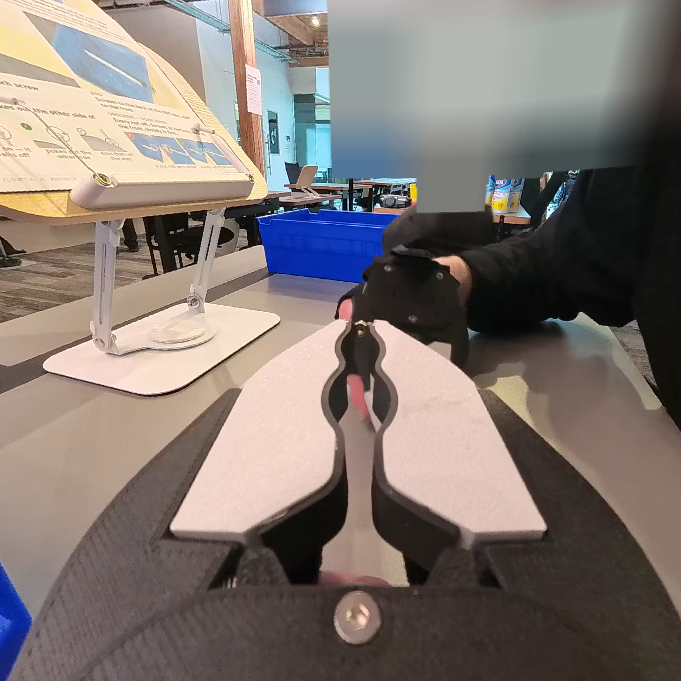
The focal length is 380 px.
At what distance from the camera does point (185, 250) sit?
298.7 centimetres

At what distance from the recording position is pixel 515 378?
0.382 meters

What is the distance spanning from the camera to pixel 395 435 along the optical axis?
0.080m

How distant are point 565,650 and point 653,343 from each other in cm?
38.3

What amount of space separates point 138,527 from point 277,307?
20.52 inches

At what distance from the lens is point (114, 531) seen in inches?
2.50

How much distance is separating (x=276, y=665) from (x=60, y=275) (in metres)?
4.379

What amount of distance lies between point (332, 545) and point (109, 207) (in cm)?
30.1

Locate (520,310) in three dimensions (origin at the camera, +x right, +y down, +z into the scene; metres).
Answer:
(0.222, -0.034, 0.452)

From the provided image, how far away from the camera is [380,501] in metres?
0.070

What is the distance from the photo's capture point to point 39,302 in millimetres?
2899

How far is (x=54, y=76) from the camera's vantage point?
1.155 ft

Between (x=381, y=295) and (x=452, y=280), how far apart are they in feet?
0.194

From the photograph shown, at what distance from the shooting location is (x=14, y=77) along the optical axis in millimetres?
320

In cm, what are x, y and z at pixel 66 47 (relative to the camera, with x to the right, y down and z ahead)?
(-25.8, -27.6, 38.6)

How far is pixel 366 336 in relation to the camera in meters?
0.126

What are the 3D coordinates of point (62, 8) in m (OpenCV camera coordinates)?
(-0.282, -0.337, 0.418)

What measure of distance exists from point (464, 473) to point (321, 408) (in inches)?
1.36
